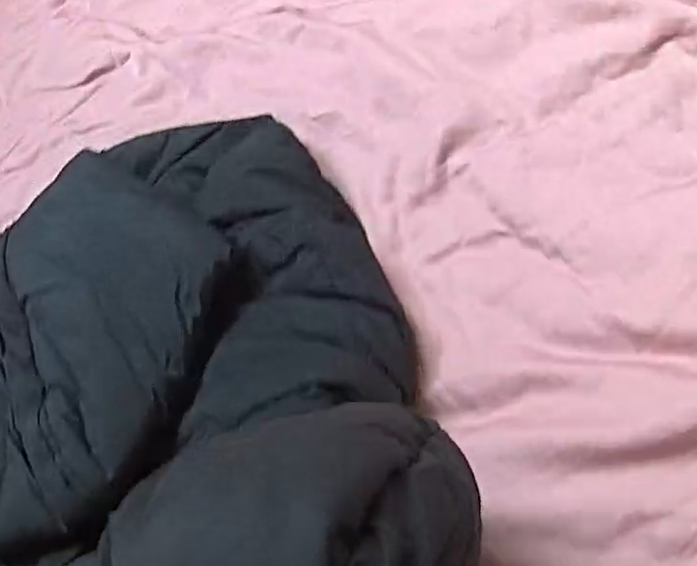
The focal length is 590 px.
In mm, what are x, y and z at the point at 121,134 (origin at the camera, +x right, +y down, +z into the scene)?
(-213, -151, 540)

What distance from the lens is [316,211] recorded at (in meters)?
0.371

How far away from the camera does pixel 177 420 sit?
0.309 metres

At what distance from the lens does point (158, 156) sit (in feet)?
1.465

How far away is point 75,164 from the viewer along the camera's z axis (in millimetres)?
399

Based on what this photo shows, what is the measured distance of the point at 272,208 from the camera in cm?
36.6

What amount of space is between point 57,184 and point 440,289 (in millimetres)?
280

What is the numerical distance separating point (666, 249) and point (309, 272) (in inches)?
8.52

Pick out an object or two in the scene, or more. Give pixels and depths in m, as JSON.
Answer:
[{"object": "sheet", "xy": [617, 204], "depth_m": 0.337}, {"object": "jacket", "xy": [87, 320], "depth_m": 0.326}]

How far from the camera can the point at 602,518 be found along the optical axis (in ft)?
0.922

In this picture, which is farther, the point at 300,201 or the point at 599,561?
the point at 300,201

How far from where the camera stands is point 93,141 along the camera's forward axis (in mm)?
553

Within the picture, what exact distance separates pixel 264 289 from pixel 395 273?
91 millimetres

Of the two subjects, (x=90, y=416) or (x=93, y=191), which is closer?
(x=90, y=416)

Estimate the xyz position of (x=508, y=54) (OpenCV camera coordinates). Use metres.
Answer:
(0.122, -0.163, 0.394)

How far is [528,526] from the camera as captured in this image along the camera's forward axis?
0.295 m

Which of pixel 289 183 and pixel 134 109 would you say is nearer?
pixel 289 183
